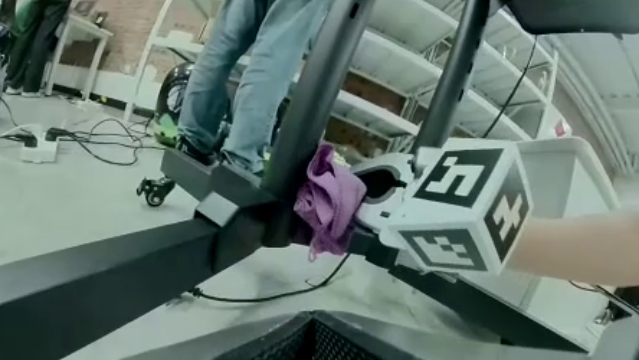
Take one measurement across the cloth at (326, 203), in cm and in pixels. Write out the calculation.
Actual size ~ 6.7 cm
Edges: (296, 193), (356, 213)
Size in pixels = sqrt((356 - 296)**2 + (213 - 193)**2) = 63 px
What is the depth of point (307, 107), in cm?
22.3
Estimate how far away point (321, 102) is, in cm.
22.5
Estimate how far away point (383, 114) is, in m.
1.216
